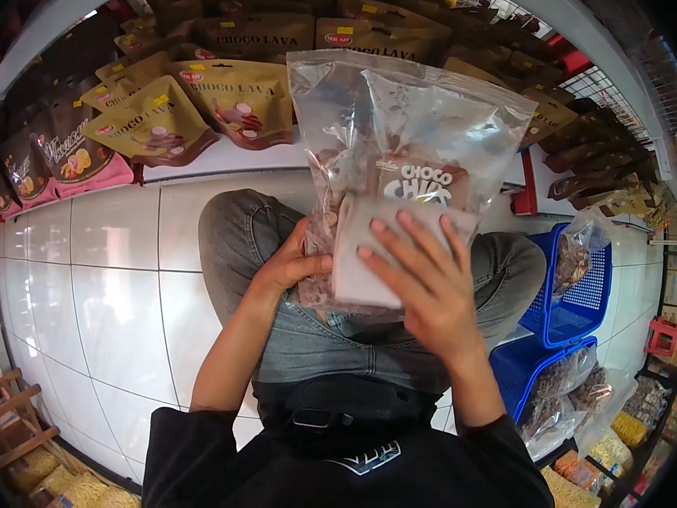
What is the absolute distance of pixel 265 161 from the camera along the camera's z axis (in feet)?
1.435

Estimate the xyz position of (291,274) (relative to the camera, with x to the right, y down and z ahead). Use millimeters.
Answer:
(-59, 25, 318)

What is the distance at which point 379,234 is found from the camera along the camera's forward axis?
0.243m

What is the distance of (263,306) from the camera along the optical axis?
35.6 cm

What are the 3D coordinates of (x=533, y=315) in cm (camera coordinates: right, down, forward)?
(47.7, 14.8, 48.8)

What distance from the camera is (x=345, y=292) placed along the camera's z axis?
0.763 ft

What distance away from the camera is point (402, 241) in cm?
24.0

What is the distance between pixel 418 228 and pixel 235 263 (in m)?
0.277

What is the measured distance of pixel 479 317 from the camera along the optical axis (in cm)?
40.1

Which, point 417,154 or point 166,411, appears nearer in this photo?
point 417,154

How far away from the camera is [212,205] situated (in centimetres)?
38.6

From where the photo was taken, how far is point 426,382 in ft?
1.409

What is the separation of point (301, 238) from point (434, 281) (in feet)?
0.609

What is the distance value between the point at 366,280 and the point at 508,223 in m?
0.605

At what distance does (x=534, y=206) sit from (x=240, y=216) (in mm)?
714

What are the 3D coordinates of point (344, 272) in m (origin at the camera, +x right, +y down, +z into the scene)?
(0.005, 0.017, 0.236)

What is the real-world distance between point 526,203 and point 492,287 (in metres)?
0.358

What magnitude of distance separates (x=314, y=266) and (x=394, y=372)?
26.2cm

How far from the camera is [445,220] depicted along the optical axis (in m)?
0.256
